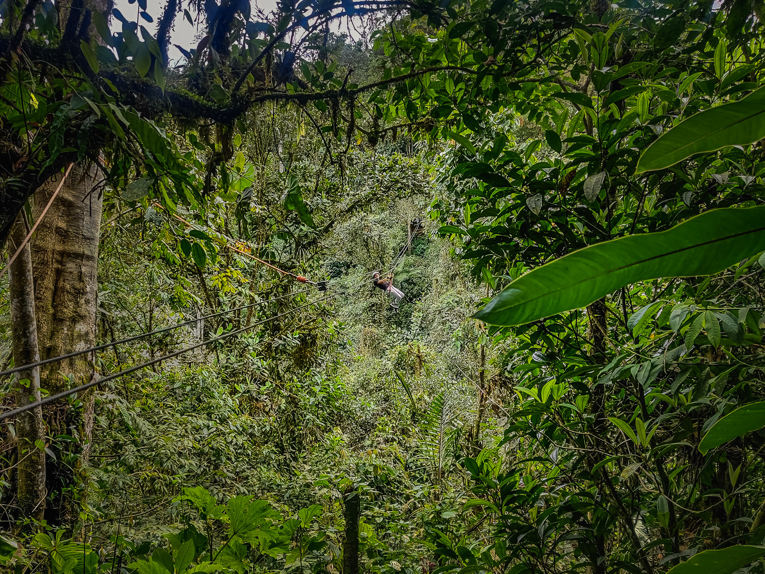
(1) Judging by the image, how wide do you think the tree trunk near (x=69, y=327) is?
(A) 1.10 meters (B) 0.53 meters
Solution: (B) 0.53 meters
